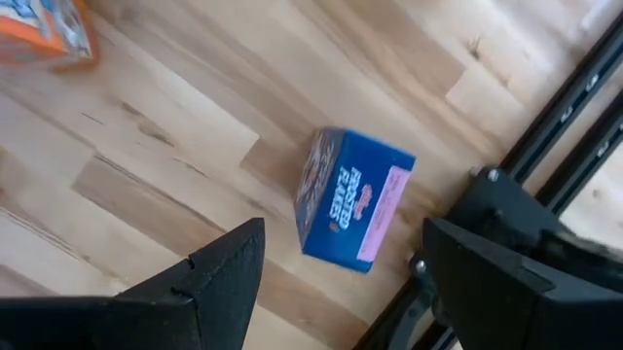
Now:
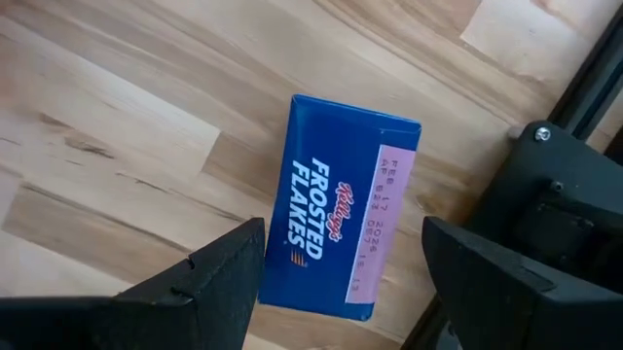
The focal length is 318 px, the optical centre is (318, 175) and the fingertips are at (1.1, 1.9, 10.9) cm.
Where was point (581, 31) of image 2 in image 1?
[528, 106]
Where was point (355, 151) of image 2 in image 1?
[376, 166]
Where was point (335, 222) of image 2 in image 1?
[359, 207]
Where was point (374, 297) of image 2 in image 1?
[371, 256]
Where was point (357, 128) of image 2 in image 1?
[379, 154]
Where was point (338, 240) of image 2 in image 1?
[358, 219]
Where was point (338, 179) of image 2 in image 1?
[365, 181]
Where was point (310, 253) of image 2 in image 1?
[341, 224]
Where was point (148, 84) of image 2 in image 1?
[211, 94]
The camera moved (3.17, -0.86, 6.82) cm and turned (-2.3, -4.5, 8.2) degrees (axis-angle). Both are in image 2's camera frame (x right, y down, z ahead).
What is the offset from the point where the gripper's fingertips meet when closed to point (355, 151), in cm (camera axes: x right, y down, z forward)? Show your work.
Match in image 1: (376, 166)
Lens distortion: small
Corrected for the turn = (376, 166) rotated by (2.3, 4.5, -8.2) degrees = (399, 143)
Disparity in x = 399 - 355 = 44 px
Pixels from centre = 399 - 318 = 81 px
Depth = (focal length × move right - pixels from centre × move ahead) / disparity = (318 × 3.17 - 81 × 6.82) / 44 = (1008.06 - 552.42) / 44 = 455.64 / 44 = 10.4 cm
Right of the camera = (x - centre x) × depth / focal length = (355 - 318) × 10.4 / 318 = 1.2 cm
Down from the camera = (y - centre y) × depth / focal length = (151 - 175) × 10.4 / 318 = -0.8 cm
From the fingertips = (right, down, depth) - fingertips = (1.2, -0.8, 10.4) - (1.1, 1.9, 10.9) = (0.1, -2.7, -0.5) cm
Would closing now pinch that exact spot? no
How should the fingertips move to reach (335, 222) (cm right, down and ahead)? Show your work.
Match in image 1: (359, 207)
Lens distortion: small
Corrected for the turn = (359, 207) rotated by (2.3, 4.5, -8.2) degrees = (388, 187)
Disparity in x = 388 - 335 = 53 px
Pixels from centre = 388 - 318 = 70 px
Depth = (focal length × move right - pixels from centre × move ahead) / disparity = (318 × 3.17 - 70 × 6.82) / 53 = (1008.06 - 477.4) / 53 = 530.66 / 53 = 10.0 cm
Right of the camera = (x - centre x) × depth / focal length = (335 - 318) × 10.0 / 318 = 0.5 cm
Down from the camera = (y - centre y) × depth / focal length = (222 - 175) × 10.0 / 318 = 1.5 cm
From the fingertips = (right, down, depth) - fingertips = (0.5, 1.5, 10.0) - (1.1, 1.9, 10.9) = (-0.6, -0.4, -0.9) cm
Would closing now pinch that exact spot? yes
